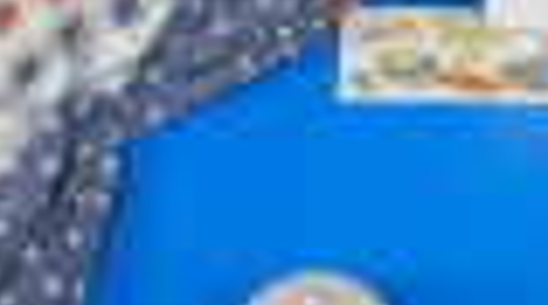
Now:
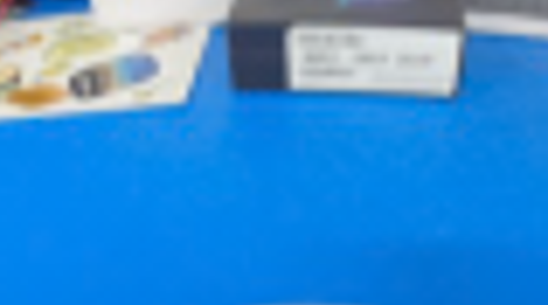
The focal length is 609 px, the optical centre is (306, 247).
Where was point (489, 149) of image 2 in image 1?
out of view
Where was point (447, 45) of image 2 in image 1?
out of view
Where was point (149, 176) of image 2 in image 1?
out of view
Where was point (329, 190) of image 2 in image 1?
out of view
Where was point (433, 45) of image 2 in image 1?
out of view
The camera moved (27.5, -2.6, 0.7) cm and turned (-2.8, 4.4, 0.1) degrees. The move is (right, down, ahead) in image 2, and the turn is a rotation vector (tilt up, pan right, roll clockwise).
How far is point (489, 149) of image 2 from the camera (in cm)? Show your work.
In image 1: out of view, so can't triangulate
Estimated depth ≈ 33.8 cm
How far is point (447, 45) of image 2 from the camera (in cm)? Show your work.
In image 1: out of view, so can't triangulate
Estimated depth ≈ 34.1 cm
